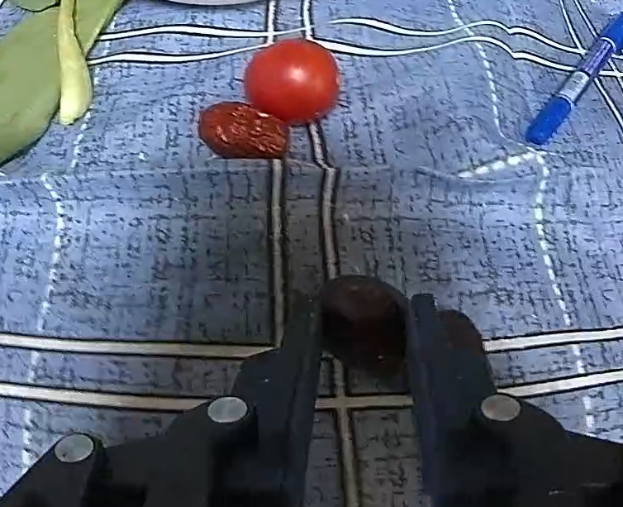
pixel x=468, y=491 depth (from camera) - 0.07 meters.
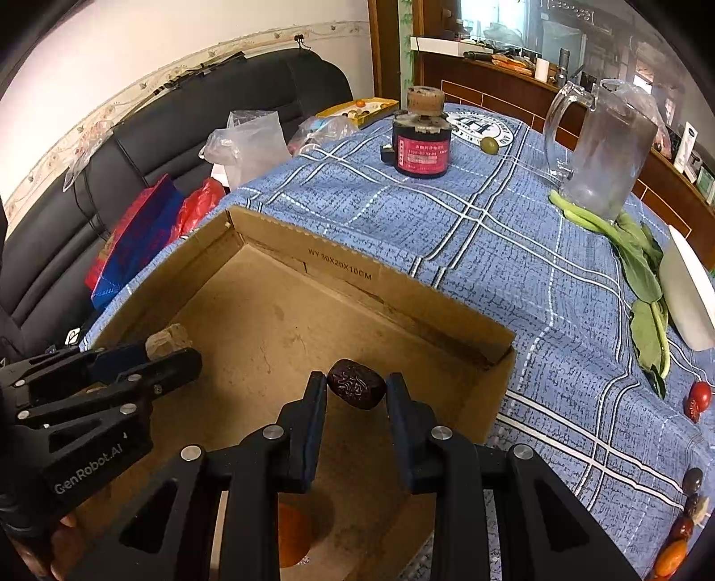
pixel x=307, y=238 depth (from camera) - 0.15 meters.
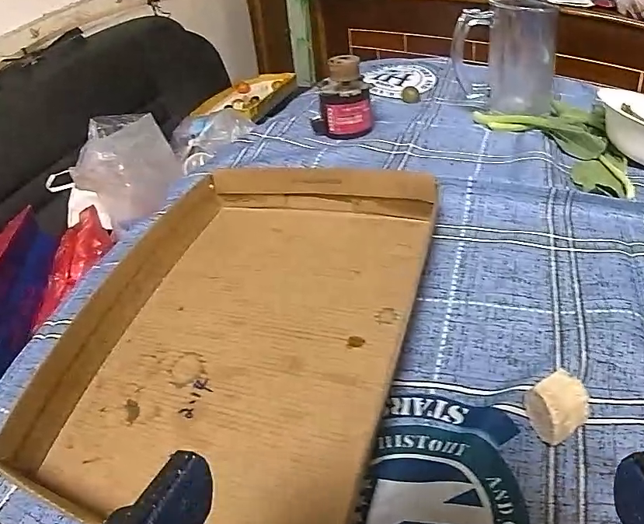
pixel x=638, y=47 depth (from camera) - 0.77 meters.
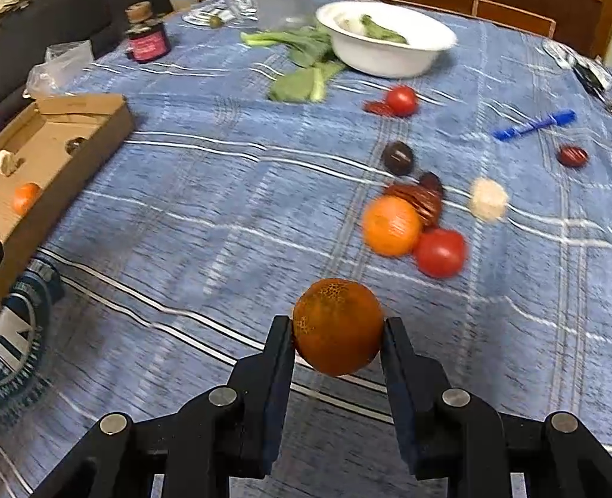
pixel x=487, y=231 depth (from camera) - 0.23 meters.
